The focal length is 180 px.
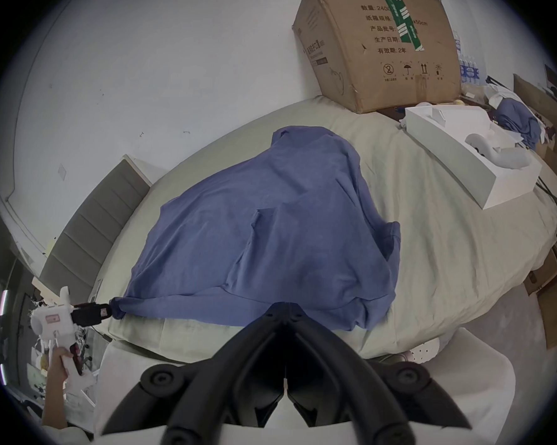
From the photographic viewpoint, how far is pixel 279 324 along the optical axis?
8.0cm

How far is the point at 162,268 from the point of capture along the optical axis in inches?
13.31

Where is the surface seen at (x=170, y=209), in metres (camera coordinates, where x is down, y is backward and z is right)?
(-0.050, -0.554, -0.379)

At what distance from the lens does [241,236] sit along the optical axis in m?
0.298

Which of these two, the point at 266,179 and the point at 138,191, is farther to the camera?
the point at 138,191

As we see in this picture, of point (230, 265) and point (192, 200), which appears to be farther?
point (192, 200)

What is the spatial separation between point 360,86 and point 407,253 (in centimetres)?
55.4

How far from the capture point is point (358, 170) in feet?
0.909

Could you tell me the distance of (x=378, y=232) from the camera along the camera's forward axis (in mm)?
198

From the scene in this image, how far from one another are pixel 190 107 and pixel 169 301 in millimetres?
1204

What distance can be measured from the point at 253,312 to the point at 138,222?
0.868m

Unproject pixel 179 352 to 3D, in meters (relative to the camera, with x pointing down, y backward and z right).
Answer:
(0.197, -0.197, -0.155)

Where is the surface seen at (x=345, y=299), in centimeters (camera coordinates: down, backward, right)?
(7.7, -16.1, 6.7)

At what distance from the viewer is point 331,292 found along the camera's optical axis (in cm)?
17.1

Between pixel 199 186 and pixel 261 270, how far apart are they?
0.440 metres

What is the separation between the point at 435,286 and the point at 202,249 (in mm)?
366

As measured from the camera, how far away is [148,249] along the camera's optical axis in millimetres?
442

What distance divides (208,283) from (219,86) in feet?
3.794

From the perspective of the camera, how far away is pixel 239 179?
0.447 m

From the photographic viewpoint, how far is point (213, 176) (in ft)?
1.771

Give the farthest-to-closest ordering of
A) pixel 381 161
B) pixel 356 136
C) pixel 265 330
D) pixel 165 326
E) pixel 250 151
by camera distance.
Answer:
pixel 250 151 > pixel 356 136 > pixel 381 161 > pixel 165 326 > pixel 265 330

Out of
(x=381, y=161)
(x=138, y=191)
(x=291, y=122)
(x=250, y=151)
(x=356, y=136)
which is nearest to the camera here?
(x=381, y=161)

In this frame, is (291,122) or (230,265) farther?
(291,122)
